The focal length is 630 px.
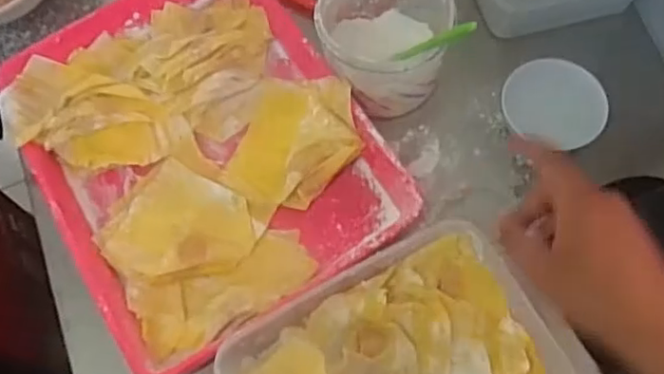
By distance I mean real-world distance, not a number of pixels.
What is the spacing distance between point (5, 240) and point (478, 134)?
964 mm

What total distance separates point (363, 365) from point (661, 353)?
210 millimetres

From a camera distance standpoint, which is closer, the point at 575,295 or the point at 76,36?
the point at 575,295

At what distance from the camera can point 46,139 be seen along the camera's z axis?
59.3 cm

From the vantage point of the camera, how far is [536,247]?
1.345ft

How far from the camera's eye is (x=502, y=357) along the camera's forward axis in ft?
1.679

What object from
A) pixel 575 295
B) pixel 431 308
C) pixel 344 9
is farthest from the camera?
pixel 344 9

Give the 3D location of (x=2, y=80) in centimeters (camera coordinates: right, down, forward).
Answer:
(-32.5, -10.5, 60.7)

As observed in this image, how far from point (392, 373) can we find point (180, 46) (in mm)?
356

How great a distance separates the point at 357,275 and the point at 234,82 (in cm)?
23.3

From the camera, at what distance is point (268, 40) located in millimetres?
647

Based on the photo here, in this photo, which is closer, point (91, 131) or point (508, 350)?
point (508, 350)

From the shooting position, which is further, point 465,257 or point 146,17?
point 146,17

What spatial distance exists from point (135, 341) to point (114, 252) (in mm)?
88

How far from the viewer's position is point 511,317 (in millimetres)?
518

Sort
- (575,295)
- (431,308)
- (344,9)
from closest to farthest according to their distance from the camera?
(575,295)
(431,308)
(344,9)

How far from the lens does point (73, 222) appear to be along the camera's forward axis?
56.6cm

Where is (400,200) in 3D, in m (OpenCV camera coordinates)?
(0.060, 0.012, 0.562)

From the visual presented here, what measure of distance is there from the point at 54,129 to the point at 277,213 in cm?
22.3

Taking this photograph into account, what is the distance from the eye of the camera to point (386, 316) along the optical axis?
506 mm

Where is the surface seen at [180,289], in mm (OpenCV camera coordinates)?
(-136, 92, 570)

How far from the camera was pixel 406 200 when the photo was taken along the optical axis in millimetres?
551

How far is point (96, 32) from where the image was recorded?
642 millimetres
